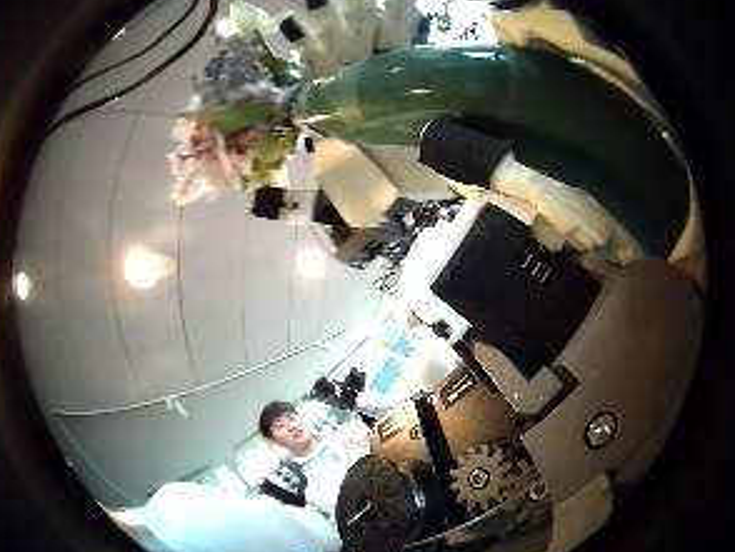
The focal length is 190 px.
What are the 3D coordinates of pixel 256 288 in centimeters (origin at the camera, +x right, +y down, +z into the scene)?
(-102.9, 11.7, 158.5)

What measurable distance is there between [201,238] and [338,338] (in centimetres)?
238.5

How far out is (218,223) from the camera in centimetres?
118.5

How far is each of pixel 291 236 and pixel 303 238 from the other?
0.573 feet

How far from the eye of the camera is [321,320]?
8.142ft

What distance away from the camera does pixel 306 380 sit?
245.9cm

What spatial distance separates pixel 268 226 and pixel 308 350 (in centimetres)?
168.9

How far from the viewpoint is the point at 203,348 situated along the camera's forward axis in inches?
47.30

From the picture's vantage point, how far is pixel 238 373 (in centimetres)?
151.5

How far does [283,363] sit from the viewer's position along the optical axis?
2.031 m

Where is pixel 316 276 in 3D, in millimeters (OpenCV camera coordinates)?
(-622, 0, 2249)

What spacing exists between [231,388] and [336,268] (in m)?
1.912

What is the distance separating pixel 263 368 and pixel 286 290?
3.024ft

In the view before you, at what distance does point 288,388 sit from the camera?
2.171 m

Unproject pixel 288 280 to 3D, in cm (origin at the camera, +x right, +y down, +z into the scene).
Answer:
(-83.1, 5.3, 190.2)

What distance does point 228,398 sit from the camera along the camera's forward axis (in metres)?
1.428

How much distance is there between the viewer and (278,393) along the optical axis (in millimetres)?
2025

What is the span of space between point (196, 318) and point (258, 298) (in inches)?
23.78
